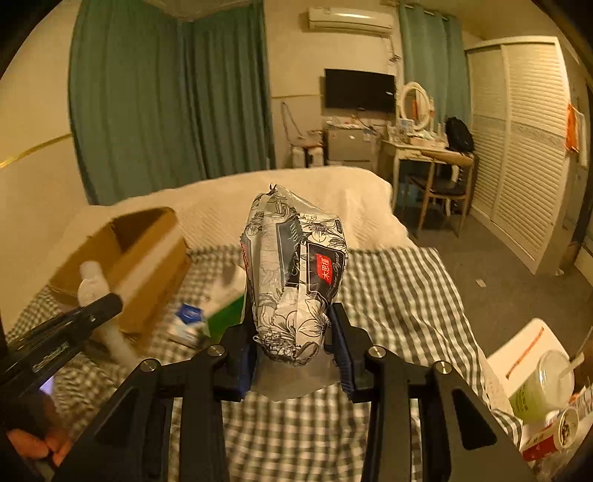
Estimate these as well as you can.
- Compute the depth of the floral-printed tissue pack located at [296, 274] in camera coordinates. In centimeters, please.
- 9.7 centimetres
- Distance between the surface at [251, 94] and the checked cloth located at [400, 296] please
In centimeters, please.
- 236.6 centimetres
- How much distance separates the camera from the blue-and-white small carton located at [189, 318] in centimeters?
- 33.5 centimetres
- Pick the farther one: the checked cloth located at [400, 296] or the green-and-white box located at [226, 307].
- the checked cloth
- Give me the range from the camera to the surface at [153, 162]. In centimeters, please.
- 150.2 centimetres
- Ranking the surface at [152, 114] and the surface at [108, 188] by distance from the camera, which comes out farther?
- the surface at [152, 114]
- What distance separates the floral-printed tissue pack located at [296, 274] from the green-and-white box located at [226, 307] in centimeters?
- 21.4 centimetres
